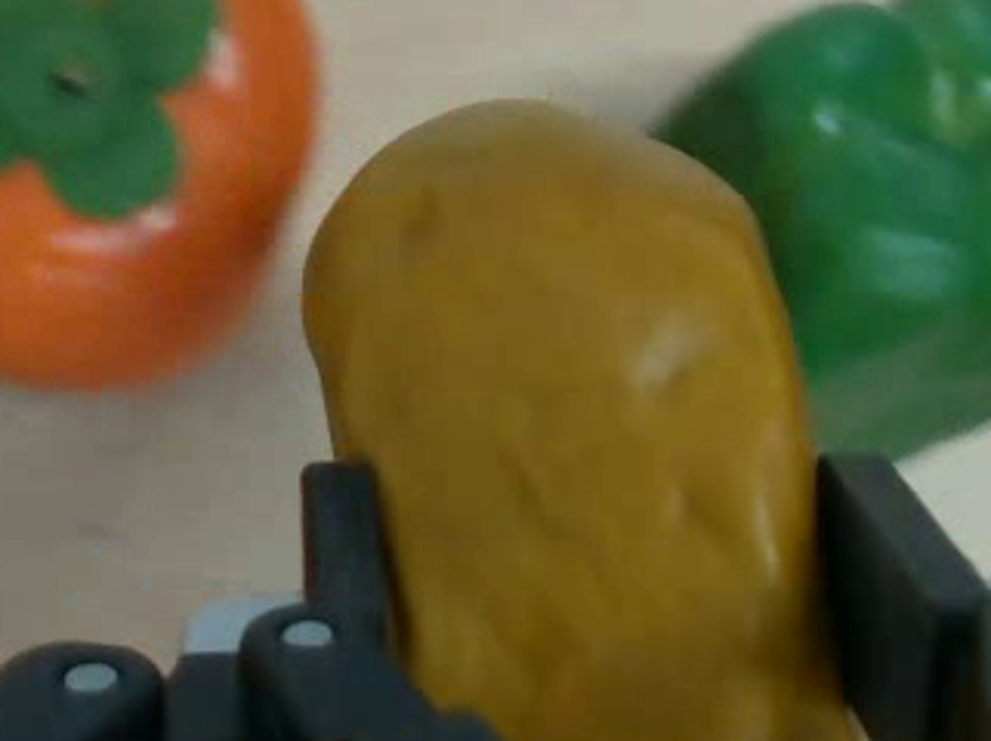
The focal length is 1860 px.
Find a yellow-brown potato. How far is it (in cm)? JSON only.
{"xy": [551, 334], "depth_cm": 18.4}
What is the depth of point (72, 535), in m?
0.330
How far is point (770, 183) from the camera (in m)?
0.257
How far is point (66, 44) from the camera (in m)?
0.285
